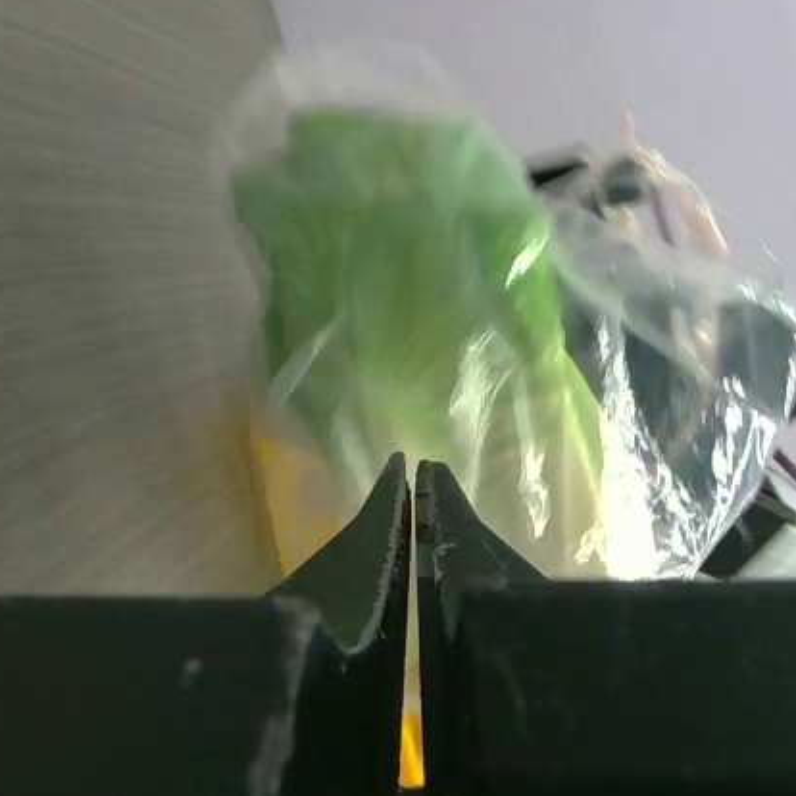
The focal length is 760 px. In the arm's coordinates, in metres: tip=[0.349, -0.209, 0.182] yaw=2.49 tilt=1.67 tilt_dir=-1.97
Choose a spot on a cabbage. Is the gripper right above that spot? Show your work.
Cabbage: at (397, 262)
Going straight down, the gripper lands: left of the picture
Gap right in the picture ≈ -0.011 m, ignoring height (the point only appears right of the landing spot because of the viewpoint)
Gap up in the picture ≈ 0.074 m
Picture right, in the arm's axes = (cos(yaw), sin(yaw)) = (cos(2.49), sin(2.49)) = (-0.795, 0.606)
Picture up, in the arm's axes = (-sin(yaw), cos(yaw)) = (-0.606, -0.795)
Move = gap right * picture right + gap up * picture up = -0.011 * (-0.795, 0.606) + 0.074 * (-0.606, -0.795) = (-0.036, -0.065) m
New position = tip + move = (0.349, -0.209) + (-0.036, -0.065) = (0.313, -0.274) m
Distance to move = sqrt((-0.036)^2 + (-0.065)^2) = 0.074 m
Lined up (within 0.02 m)? 0.074 >= 0.02, so no
